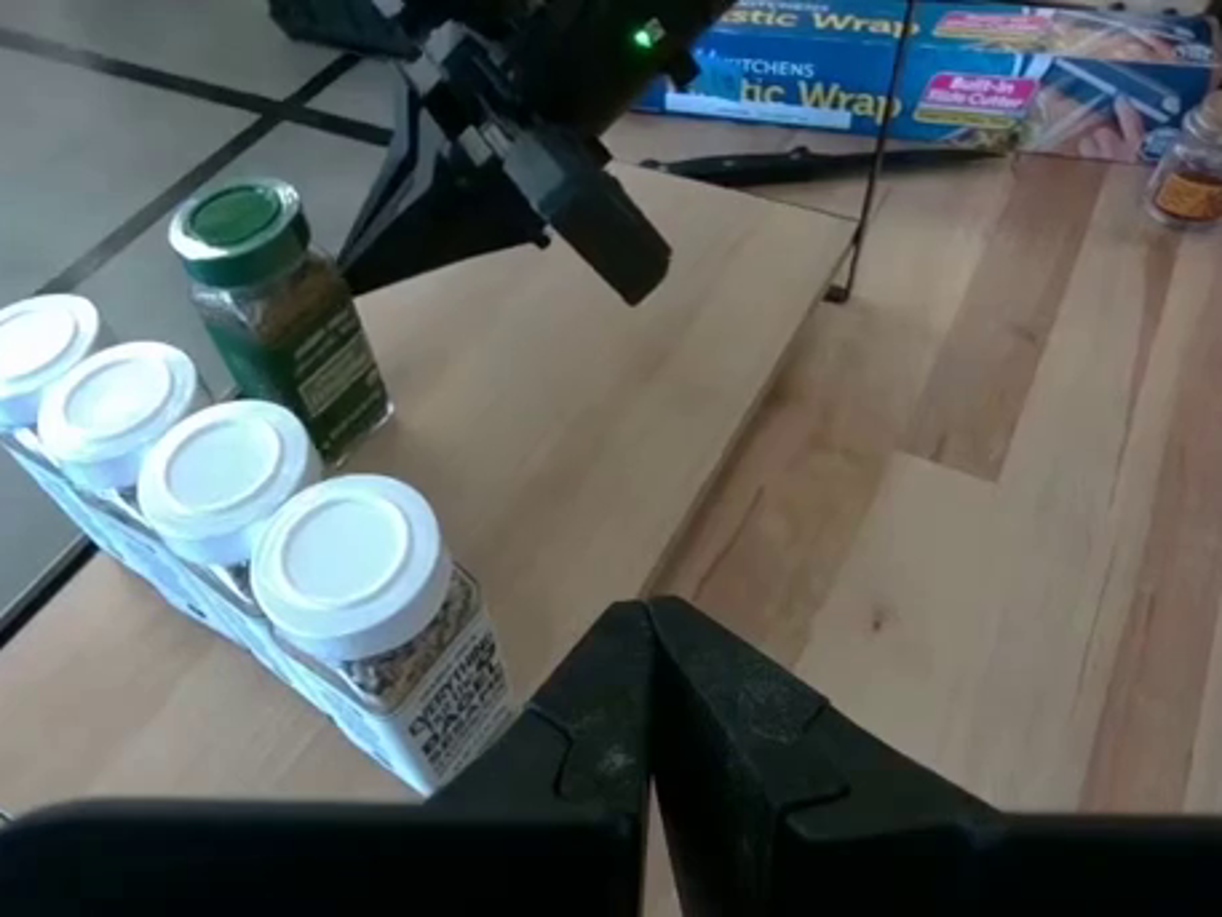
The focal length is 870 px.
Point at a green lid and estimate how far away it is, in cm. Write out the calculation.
Pixel: (239, 225)
Opposite edges: (180, 254), (302, 213)
Apparent span = sqrt((302 - 180)**2 + (254 - 213)**2) = 129 px
True span ~ 4.1 cm
Distance from the camera = focal length * true span / apparent span = 870 * 4.1 / 129 = 27.7 cm
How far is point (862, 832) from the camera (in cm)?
5.2
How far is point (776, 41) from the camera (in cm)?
51.1
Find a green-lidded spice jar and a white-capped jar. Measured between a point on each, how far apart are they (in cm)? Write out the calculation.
Green-lidded spice jar: at (274, 303), depth ~ 29.4 cm
White-capped jar: at (370, 600), depth ~ 19.1 cm
Gap across the image ~ 10.3 cm
Depth gap = 29.4 - 19.1 = 10.3 cm
Total distance = sqrt(gap across the image**2 + depth gap**2) = sqrt(10.3**2 + 10.3**2) = 14.6 cm
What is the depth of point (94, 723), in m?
0.300
